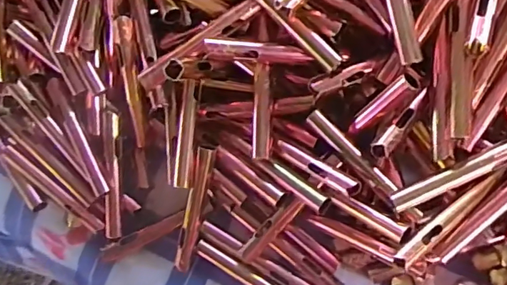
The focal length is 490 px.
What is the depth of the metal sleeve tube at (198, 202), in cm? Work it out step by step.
Endpoints: (207, 147), (182, 272)
True span ≈ 8.2 cm
Span in pixels = √((207 - 182)² + (272 - 147)²) = 127 px
Depth = focal length · true span / span in pixels = 490 · 8.2 / 127 = 31.6 cm
